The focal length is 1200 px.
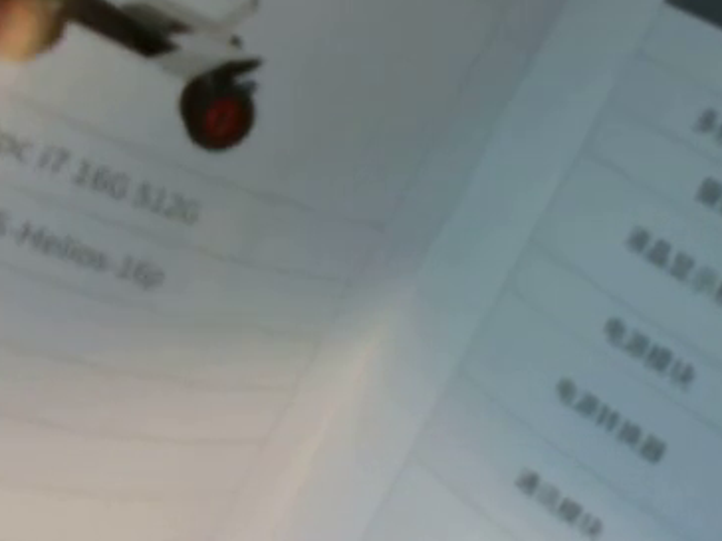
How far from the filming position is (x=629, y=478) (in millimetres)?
118

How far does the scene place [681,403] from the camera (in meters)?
0.115

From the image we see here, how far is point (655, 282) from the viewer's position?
118mm

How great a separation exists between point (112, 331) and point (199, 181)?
1.8 centimetres

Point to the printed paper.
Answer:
(409, 329)

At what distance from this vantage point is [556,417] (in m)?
0.122

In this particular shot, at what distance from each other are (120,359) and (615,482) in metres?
0.054

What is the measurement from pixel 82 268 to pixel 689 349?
0.206 ft

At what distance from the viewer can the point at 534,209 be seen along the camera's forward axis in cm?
12.5

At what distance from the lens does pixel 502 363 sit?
4.97 inches

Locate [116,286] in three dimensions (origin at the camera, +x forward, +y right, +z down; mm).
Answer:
(128, -26, 2)

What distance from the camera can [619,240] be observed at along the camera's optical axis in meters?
0.120

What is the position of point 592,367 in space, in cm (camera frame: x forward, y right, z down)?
(12.1, 2.3, 1.0)

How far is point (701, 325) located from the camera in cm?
11.5
